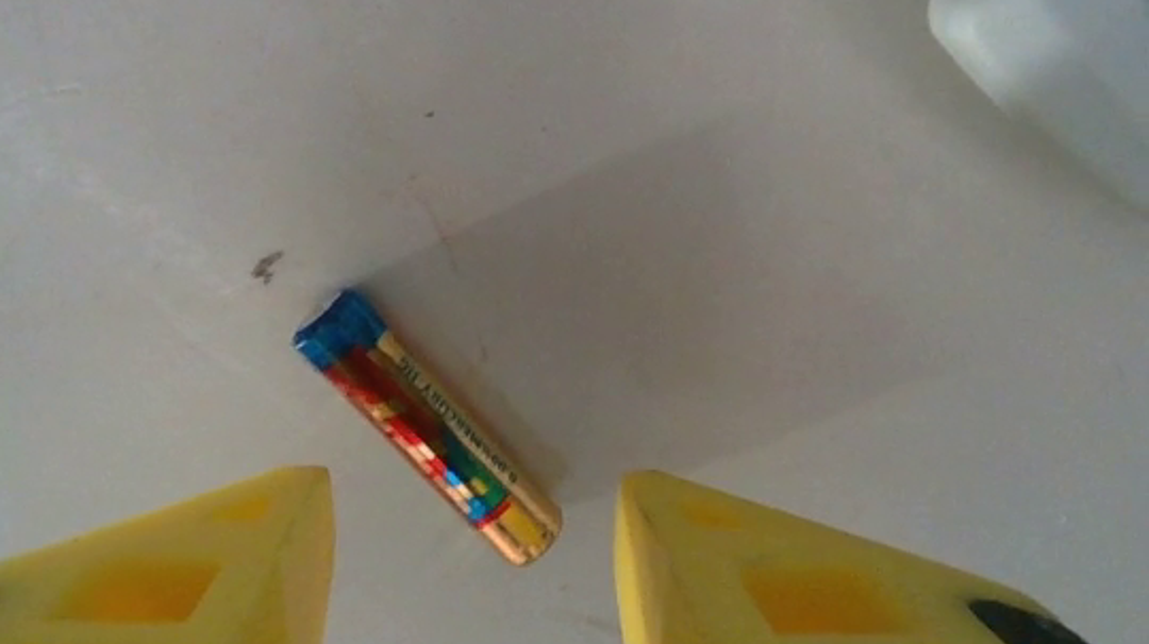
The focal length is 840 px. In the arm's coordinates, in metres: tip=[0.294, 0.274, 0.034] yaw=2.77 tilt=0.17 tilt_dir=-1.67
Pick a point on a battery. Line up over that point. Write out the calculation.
Battery: at (347, 341)
Going straight down, the gripper lands at: (479, 456)
Offset right in the picture ≈ -0.016 m
Offset up in the picture ≈ 0.015 m
Picture right, in the arm's axes = (cos(yaw), sin(yaw)) = (cos(2.77), sin(2.77)) = (-0.932, 0.363)
Picture up, in the arm's axes = (-sin(yaw), cos(yaw)) = (-0.363, -0.932)
Move = offset right × picture right + offset up × picture up = -0.016 × (-0.932, 0.363) + 0.015 × (-0.363, -0.932) = (0.009, -0.020) m
Goal = tip + move = (0.294, 0.274) + (0.009, -0.020) = (0.303, 0.254) m
Distance to move = √(0.009² + (-0.020)²) = 0.022 m
Lined up to begin with (within 0.02 m)? 0.022 ≥ 0.02, so no
